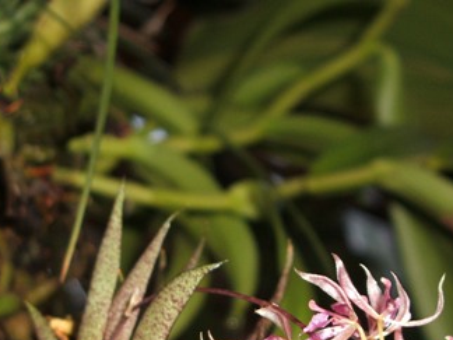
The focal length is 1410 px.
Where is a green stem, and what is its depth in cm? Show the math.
Position in the image: (162, 195)
Edge pixels: (52, 175), (257, 211)
Apparent span = sqrt((257 - 52)**2 + (211 - 175)**2) = 208 px
True span ~ 5.2 cm
Depth = focal length * true span / apparent span = 1410 * 5.2 / 208 = 35.2 cm
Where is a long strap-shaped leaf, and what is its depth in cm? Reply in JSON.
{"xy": [98, 300], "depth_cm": 25.2}
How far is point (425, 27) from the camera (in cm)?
47.3
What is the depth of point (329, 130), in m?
0.418
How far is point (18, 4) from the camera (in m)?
0.342
